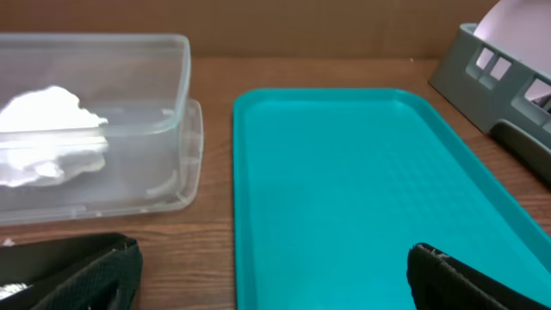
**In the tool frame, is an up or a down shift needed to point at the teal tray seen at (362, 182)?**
Go down.

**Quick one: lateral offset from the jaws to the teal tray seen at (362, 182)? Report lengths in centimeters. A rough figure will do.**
Probably 10 cm right.

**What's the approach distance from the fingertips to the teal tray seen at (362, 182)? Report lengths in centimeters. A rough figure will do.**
21 cm ahead.

